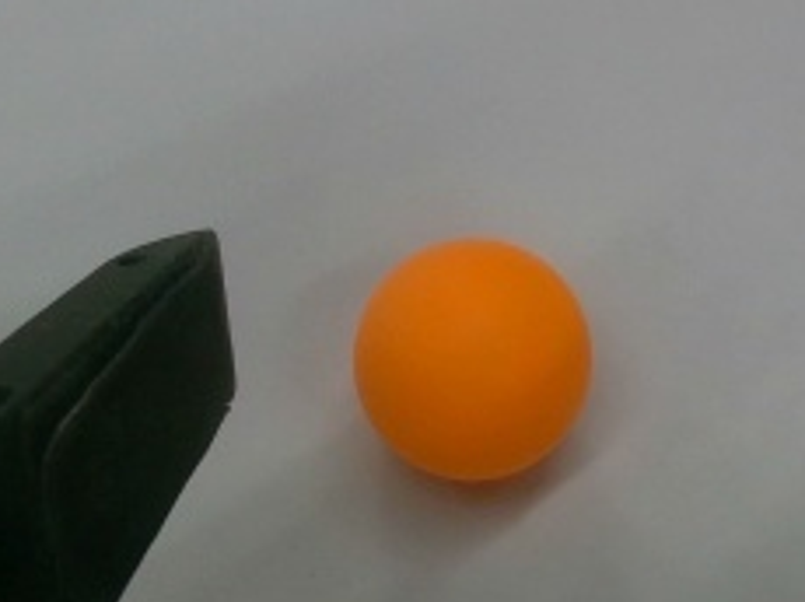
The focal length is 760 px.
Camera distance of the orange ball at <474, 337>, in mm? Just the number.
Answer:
116
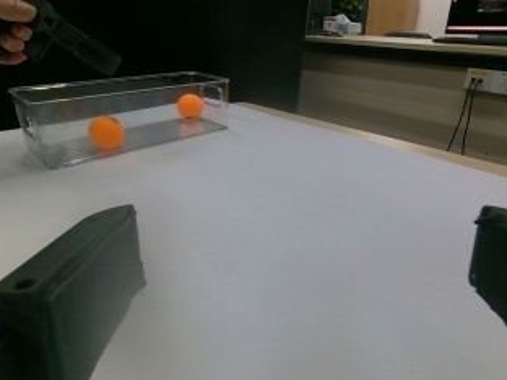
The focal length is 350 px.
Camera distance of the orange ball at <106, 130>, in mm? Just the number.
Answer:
402
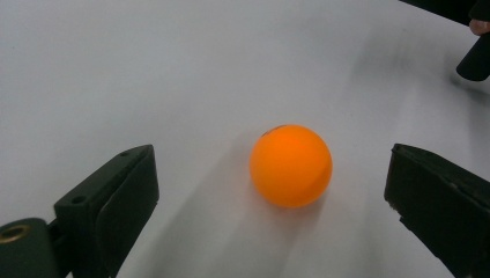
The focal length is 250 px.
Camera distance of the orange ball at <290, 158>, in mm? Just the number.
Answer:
110
